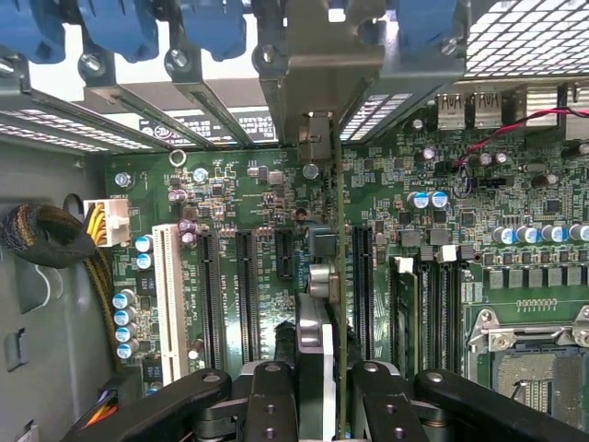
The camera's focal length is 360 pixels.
depth check: the motherboard at (258, 211) vs the surface at (555, 40), which is farther
Format: JSON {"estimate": "motherboard at (258, 211)"}
Give me the depth of the surface at (159, 279). I need it in centimetres. Format: JSON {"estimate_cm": 18.4}
Of the surface at (535, 344) and the surface at (444, 400), is the latter farther from the camera? Format: JSON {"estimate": false}
At what distance from the camera does the surface at (191, 271) appear? I need it in centimetres. Format: JSON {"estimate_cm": 19.6}
Depth of the surface at (490, 346) from the viewer? I need it in centimetres. Format: JSON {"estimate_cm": 19.4}
Can you tell if the surface at (522, 135) is more than 8.8 cm away from the camera? Format: JSON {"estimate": true}
How distant is the surface at (535, 344) from the motherboard at (258, 211)? I need it in centimetres. Format: JSON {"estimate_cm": 16.8}
Using depth, how far is the surface at (555, 40) from the surface at (191, 271)? I need it in centimetres. Format: JSON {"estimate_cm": 18.1}
